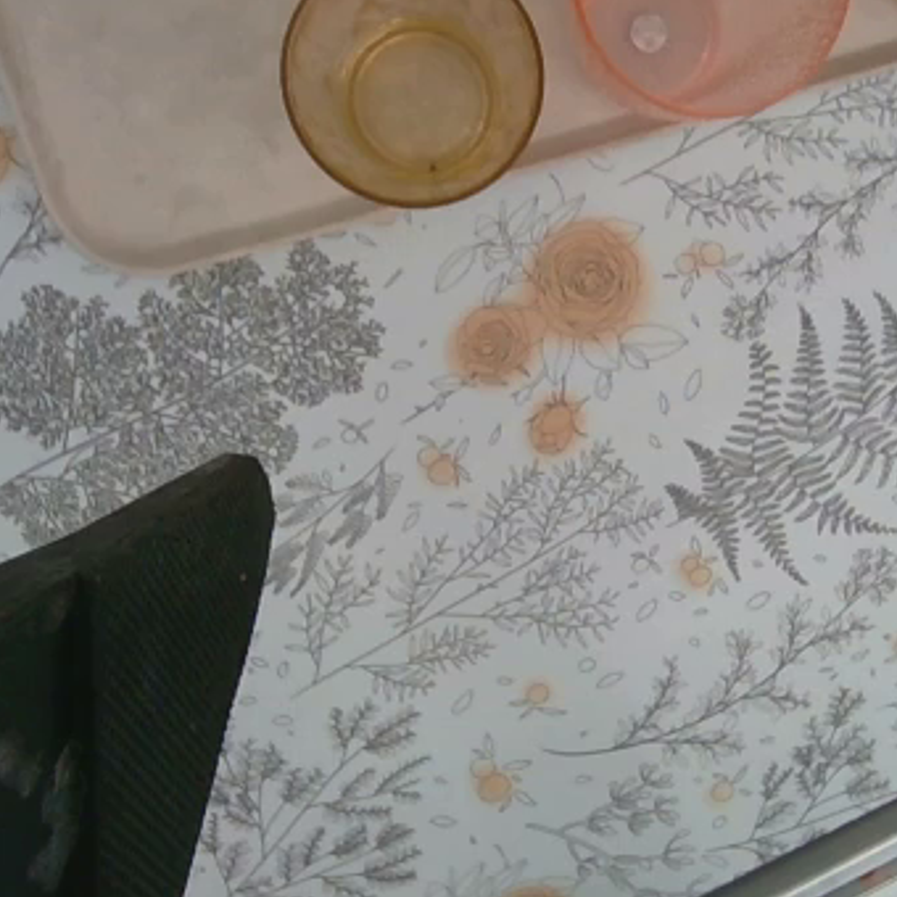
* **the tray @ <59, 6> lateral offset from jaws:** 17.9 cm to the left
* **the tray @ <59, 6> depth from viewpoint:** 34.8 cm
